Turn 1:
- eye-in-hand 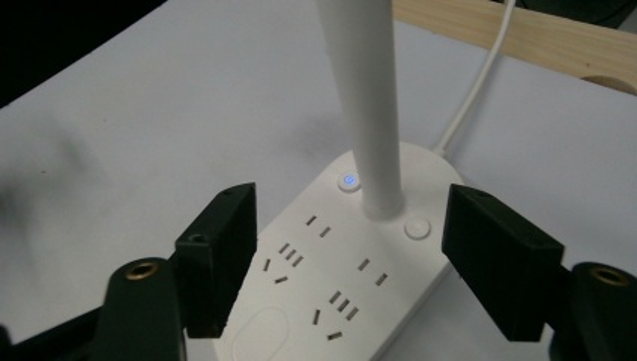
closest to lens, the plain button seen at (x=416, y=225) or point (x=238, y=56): the plain button seen at (x=416, y=225)
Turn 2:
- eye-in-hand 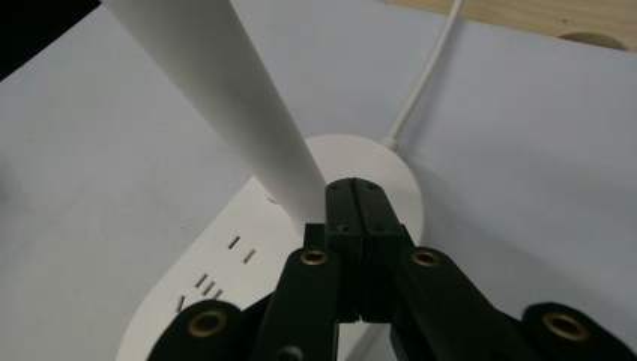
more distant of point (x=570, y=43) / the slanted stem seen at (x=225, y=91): point (x=570, y=43)
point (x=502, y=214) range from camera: 16.6 cm
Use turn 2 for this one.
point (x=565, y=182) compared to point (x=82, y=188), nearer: point (x=565, y=182)
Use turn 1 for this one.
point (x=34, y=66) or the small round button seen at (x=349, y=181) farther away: point (x=34, y=66)
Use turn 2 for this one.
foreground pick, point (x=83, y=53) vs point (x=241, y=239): point (x=241, y=239)
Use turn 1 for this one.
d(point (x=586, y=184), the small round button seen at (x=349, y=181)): 15.2 cm
